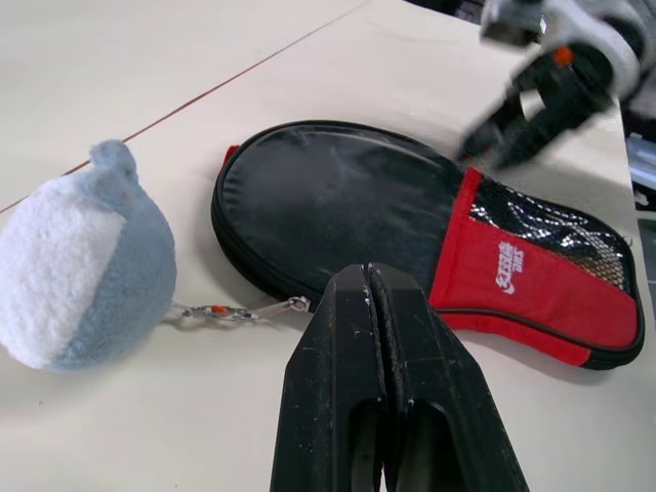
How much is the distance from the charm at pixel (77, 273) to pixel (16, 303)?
Roughly 2 cm.

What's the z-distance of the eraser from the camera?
I don't see an eraser.

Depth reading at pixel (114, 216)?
Roughly 14 cm.

